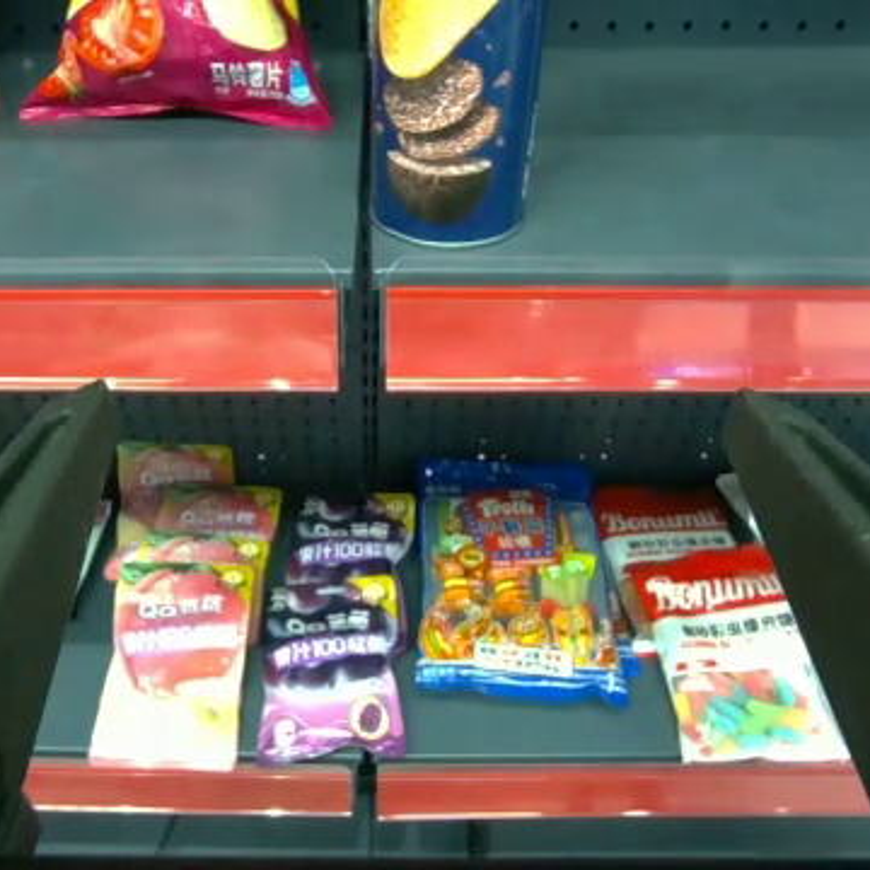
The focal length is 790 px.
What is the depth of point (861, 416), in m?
0.757
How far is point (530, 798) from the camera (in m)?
0.589
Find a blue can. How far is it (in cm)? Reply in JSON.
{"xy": [455, 47], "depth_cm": 26.6}
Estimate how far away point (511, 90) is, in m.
0.280
